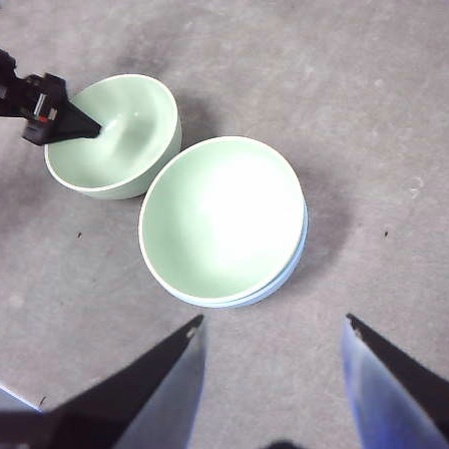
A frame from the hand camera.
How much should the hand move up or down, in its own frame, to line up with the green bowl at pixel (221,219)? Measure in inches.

Move the gripper 2.3 in down.

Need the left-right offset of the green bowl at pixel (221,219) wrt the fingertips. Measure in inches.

Estimate: 1.9 in to the left.

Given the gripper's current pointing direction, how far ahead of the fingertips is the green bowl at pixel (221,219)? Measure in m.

0.271 m.

